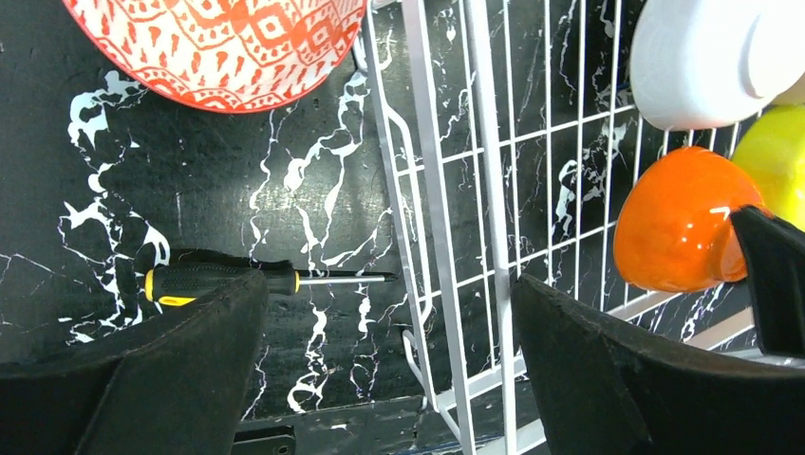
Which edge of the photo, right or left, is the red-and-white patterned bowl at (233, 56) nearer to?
Left
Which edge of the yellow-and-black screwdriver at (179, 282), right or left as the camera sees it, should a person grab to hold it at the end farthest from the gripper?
Left
